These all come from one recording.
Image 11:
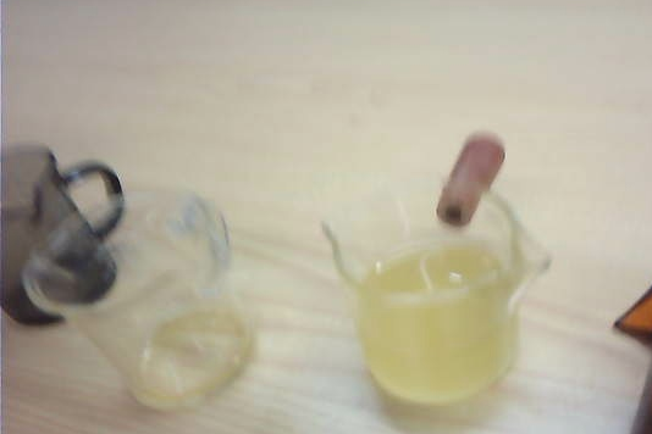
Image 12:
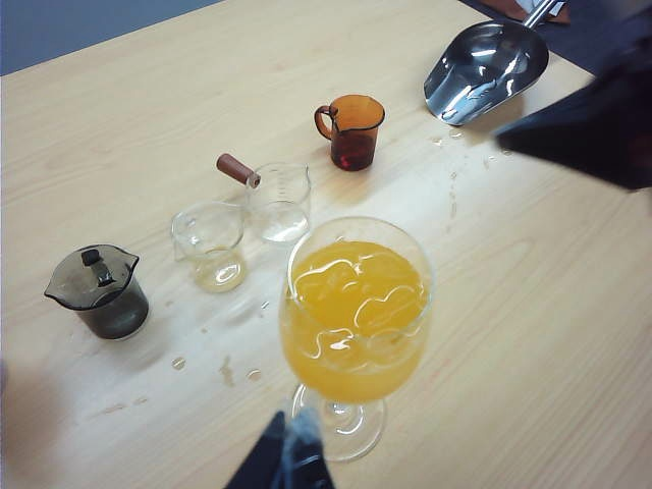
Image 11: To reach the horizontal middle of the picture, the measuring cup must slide left.
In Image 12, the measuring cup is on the left.
